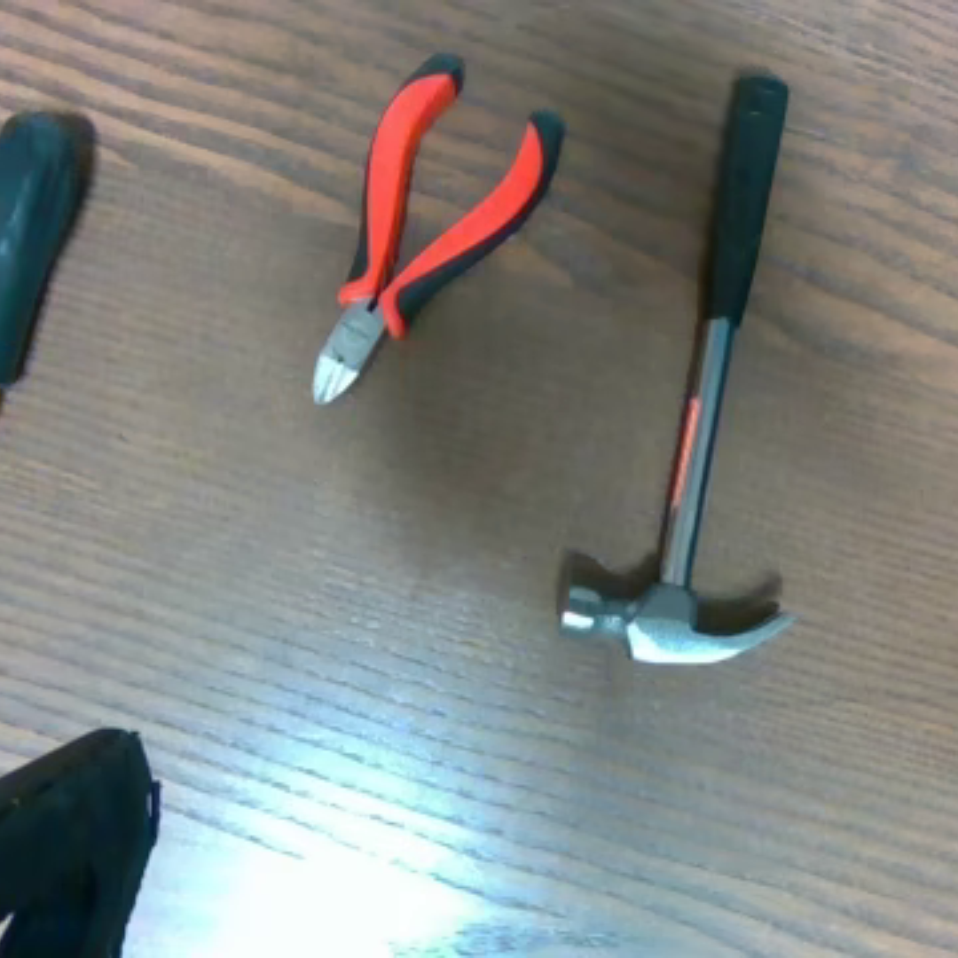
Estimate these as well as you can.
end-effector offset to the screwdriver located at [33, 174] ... 14.8 centimetres to the left / 4.4 centimetres up / 17.5 centimetres forward
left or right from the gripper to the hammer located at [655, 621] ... right
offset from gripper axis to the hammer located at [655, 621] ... 2.3 centimetres to the right / 7.2 centimetres down
